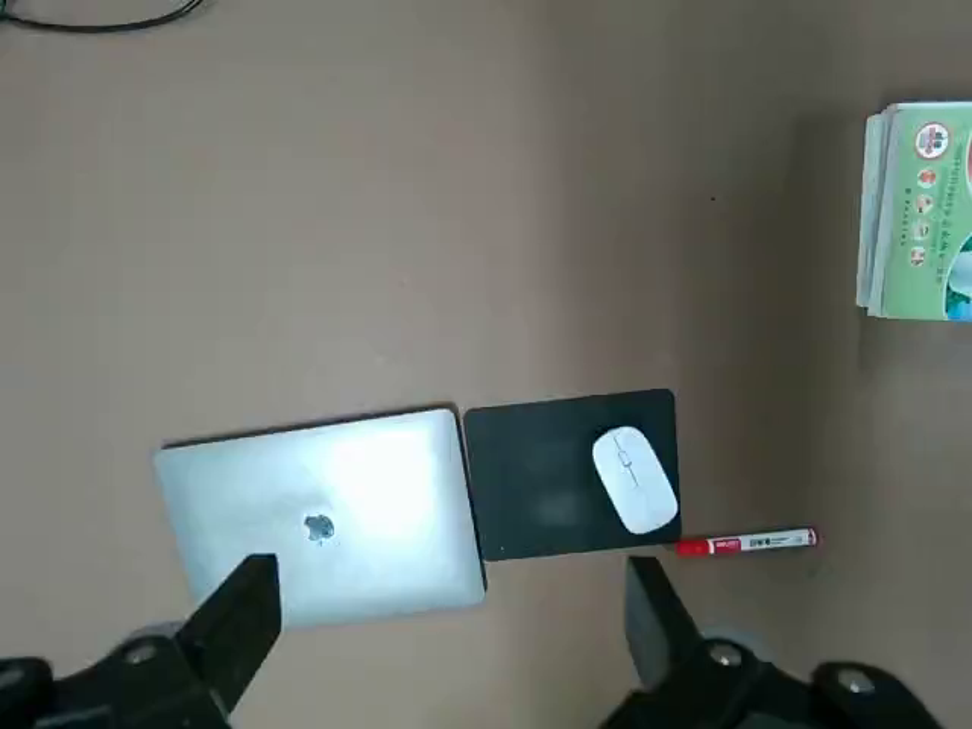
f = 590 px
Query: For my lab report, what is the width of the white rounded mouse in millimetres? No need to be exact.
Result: approx. 56 mm
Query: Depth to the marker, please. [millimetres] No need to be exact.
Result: approx. 594 mm
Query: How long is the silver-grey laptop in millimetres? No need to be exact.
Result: approx. 304 mm
